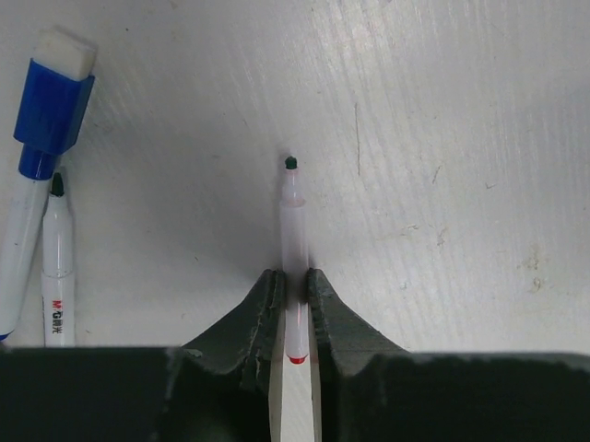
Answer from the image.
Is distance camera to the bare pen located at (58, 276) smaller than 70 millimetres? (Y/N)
N
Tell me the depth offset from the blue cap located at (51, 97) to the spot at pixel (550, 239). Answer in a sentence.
It's 48 millimetres deeper.
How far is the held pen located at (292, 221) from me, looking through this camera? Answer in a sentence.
It's about 138 millimetres away.
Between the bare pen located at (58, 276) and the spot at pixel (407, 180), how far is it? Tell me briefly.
Close to 127 millimetres.
